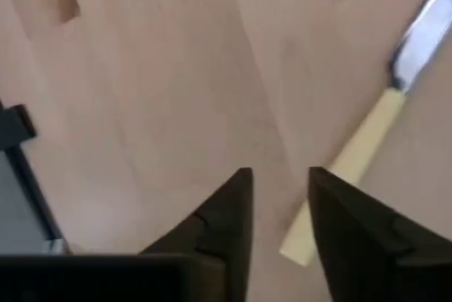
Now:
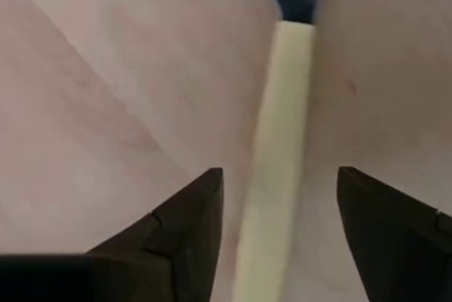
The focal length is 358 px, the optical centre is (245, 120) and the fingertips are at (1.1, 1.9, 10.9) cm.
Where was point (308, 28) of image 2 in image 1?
[404, 94]
